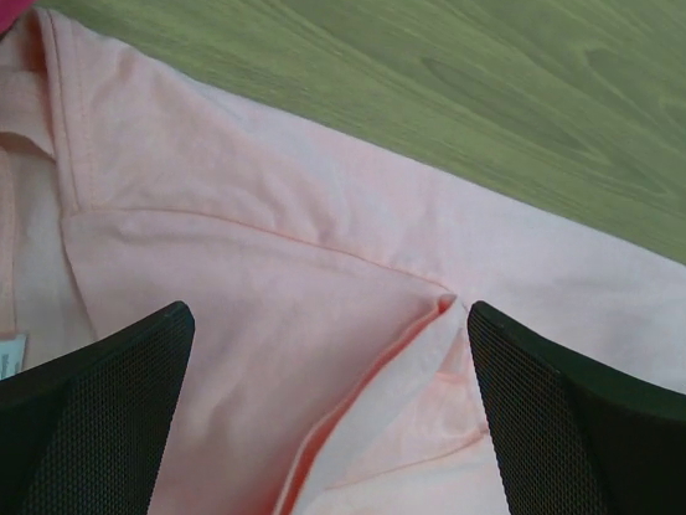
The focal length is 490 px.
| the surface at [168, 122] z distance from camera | 20.3 centimeters |
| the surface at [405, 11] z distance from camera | 27.3 centimeters |
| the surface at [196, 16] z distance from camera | 21.7 centimeters |
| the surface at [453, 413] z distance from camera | 28.5 centimeters |
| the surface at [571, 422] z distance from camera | 8.2 centimeters |
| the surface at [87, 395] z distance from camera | 9.1 centimeters |
